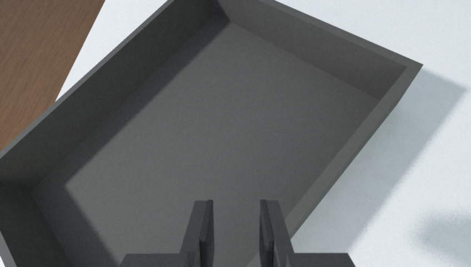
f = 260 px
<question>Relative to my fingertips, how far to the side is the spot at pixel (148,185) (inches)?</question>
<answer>left 3.2 in</answer>
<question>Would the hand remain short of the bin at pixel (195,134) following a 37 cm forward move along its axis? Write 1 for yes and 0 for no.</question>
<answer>0</answer>
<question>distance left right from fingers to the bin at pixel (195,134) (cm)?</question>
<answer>left 4.0 cm</answer>
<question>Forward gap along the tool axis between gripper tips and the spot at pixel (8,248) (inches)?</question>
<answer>2.9 in</answer>
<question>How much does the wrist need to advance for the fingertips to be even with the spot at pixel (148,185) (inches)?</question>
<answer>5.3 in</answer>
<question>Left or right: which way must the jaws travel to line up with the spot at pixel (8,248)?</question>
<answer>left</answer>
